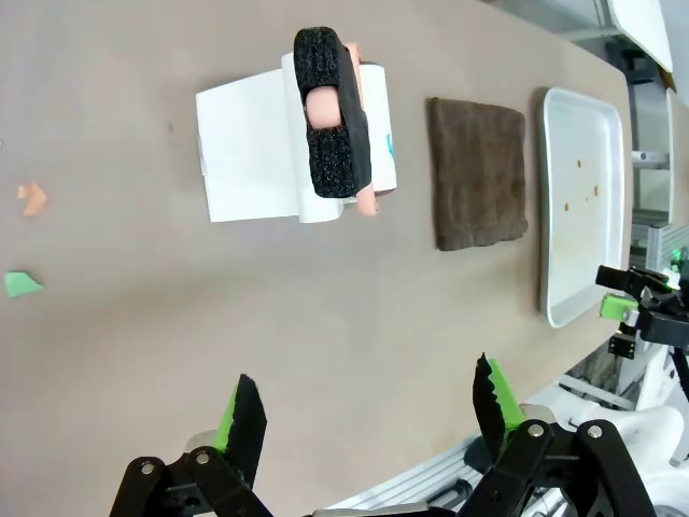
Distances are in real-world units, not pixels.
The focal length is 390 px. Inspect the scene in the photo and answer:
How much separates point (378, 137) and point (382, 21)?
15.6 cm

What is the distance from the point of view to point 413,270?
1.341 ft

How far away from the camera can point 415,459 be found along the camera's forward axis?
18.90 inches

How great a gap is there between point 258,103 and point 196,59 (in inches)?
3.11

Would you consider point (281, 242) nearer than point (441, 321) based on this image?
Yes

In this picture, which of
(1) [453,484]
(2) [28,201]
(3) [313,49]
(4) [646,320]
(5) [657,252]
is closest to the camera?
(3) [313,49]

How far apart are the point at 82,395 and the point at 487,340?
18.64 inches

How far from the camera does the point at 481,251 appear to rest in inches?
18.09

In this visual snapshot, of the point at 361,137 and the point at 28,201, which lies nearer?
the point at 361,137

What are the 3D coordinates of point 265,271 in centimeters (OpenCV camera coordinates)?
(-7.4, -0.6, 32.4)

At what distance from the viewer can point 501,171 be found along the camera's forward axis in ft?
1.441

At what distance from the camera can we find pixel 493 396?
113mm

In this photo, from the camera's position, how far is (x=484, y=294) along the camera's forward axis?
1.569ft

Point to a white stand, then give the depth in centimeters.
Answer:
(253, 151), 25.7 centimeters

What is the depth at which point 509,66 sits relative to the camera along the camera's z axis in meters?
0.431

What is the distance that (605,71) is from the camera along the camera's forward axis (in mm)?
584

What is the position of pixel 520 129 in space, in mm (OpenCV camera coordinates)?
(219, -193, 448)

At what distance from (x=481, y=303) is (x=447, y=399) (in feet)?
0.437
